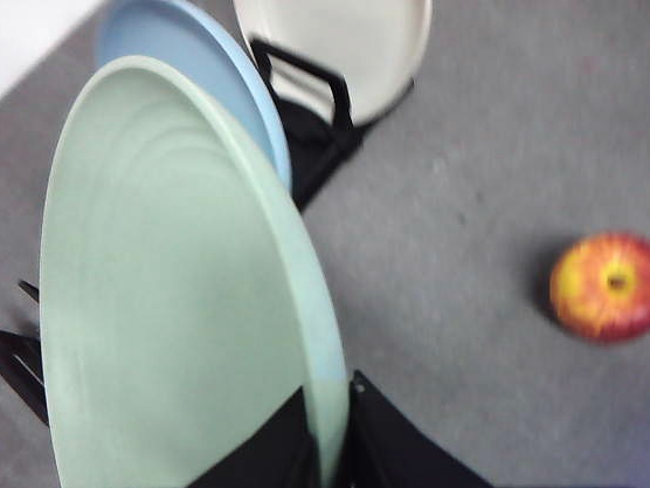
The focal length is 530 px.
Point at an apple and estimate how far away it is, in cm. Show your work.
Location: (613, 283)
Opposite edges: (596, 235), (630, 338)
Size in pixels = sqrt((630 - 596)^2 + (338 - 235)^2) = 108 px
True size: about 6.6 cm
Depth = focal length * true size / size in pixels = 530 * 6.6 / 108 = 32.4 cm
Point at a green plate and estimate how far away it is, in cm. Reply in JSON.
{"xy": [186, 310], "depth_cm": 18.1}
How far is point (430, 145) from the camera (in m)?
0.47
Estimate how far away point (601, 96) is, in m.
0.45
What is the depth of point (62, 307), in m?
0.22
